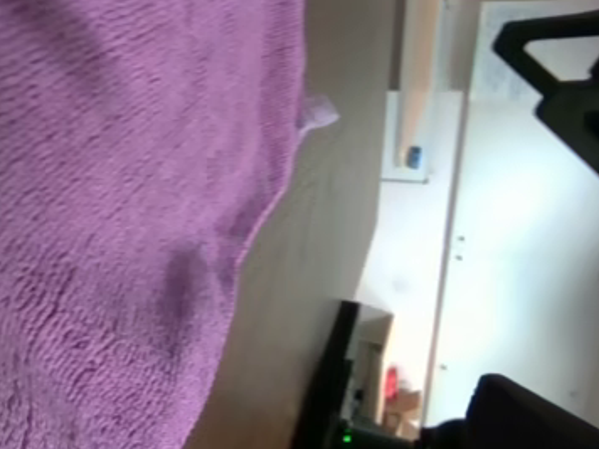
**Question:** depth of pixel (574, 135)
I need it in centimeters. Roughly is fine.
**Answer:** ~22cm

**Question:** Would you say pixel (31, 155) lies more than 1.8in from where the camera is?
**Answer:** yes

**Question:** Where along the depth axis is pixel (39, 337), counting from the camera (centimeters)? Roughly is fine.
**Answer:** ~10cm

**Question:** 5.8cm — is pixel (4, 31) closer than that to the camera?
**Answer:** no

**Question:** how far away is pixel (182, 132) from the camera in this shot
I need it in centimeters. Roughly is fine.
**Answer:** ~17cm

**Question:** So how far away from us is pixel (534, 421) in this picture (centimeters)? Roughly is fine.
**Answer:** ~8cm

